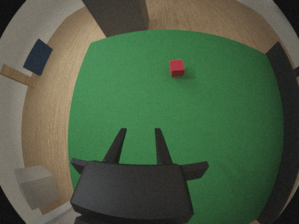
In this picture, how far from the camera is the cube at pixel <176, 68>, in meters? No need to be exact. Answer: Approx. 0.25 m.
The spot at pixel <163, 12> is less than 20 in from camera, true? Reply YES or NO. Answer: NO.
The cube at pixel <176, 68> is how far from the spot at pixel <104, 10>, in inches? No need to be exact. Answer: Approx. 46 in.
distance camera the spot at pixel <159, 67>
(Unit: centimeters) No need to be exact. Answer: Approx. 30 cm.
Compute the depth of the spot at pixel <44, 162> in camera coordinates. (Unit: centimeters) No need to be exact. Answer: Approx. 105 cm.
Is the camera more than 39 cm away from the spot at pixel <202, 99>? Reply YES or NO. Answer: NO.
